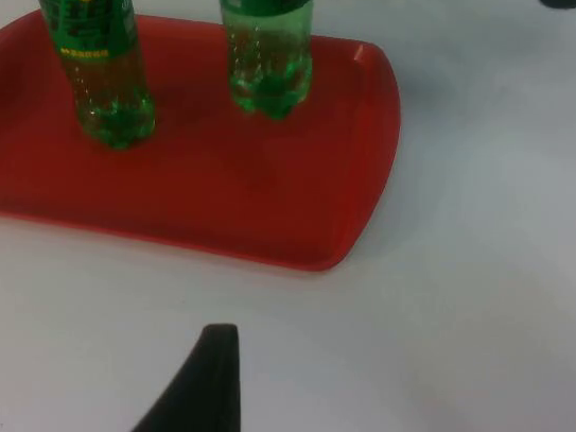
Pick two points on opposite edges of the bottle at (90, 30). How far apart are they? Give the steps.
True size ~ 6.0 cm
Opposite edges: (54, 43), (134, 16)
Size in the image = sqrt((134 - 54)**2 + (43 - 16)**2) = 84 px
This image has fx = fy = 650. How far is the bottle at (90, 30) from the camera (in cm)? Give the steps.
Depth = focal length * true size / size in the image = 650 * 6.0 / 84 = 46.4 cm
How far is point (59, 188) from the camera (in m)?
0.517
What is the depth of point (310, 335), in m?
0.430
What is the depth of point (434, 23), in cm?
64.3
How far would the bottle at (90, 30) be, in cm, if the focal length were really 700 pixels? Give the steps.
Depth = focal length * true size / size in the image = 700 * 6.0 / 84 = 50.0 cm
